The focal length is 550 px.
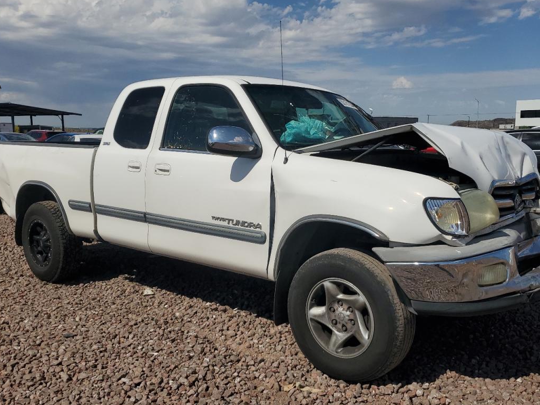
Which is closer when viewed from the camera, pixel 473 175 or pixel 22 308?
pixel 473 175

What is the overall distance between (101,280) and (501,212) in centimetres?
398

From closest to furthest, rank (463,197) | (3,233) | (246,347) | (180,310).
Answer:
1. (463,197)
2. (246,347)
3. (180,310)
4. (3,233)

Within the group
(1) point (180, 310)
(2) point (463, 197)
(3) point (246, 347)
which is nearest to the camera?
(2) point (463, 197)

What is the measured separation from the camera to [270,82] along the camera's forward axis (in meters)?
4.55

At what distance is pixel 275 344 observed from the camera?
404cm

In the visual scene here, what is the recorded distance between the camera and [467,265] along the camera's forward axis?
2947 mm

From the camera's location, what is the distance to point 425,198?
3.03 m

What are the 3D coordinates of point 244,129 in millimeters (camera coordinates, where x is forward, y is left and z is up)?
(4037, 183, 531)

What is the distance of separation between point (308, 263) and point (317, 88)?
208cm

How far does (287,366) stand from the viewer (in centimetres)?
367

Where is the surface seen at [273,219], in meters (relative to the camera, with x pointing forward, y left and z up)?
(3.69, -0.03, -0.12)

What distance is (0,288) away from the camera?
18.2 feet

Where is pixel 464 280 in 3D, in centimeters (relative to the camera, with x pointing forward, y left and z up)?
(296, -106, -42)

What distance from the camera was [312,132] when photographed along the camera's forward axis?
422 cm

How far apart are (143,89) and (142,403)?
9.17ft

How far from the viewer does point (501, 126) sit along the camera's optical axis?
32.8 metres

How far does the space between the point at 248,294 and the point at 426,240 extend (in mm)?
2450

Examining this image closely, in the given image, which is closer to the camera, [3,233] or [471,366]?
[471,366]

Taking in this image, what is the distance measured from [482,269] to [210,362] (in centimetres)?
188

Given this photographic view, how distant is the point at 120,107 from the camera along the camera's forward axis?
16.6 ft

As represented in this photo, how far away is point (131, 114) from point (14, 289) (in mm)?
2171

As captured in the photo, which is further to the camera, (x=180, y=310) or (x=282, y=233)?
(x=180, y=310)
